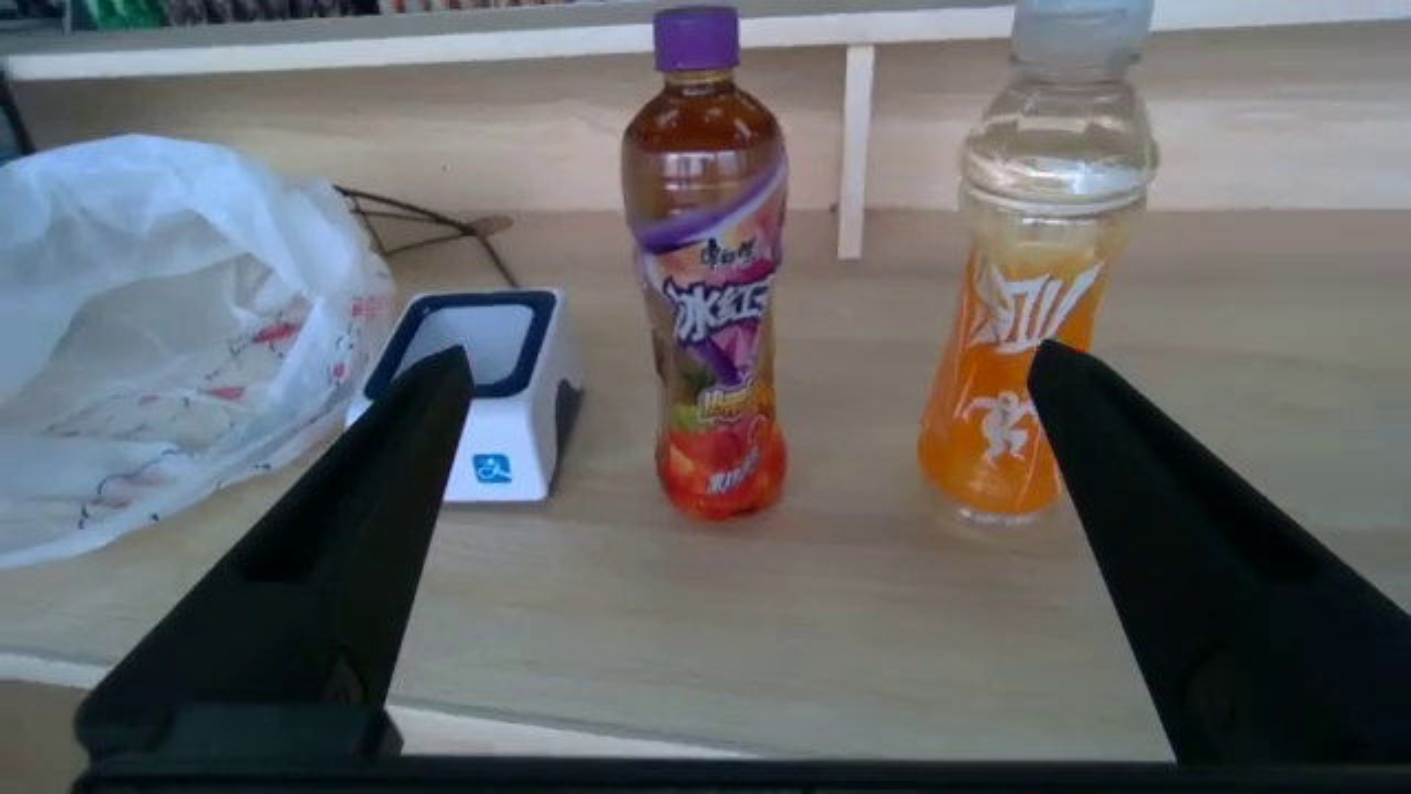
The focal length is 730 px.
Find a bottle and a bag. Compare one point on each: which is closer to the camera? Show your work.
Bottle: pixel (702, 142), depth ≈ 25.4 cm
Bag: pixel (199, 283), depth ≈ 57.7 cm
Comparison: 25.4 < 57.7
Closer to the camera: bottle
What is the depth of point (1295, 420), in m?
0.39
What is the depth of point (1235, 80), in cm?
52.8
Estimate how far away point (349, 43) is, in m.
0.55
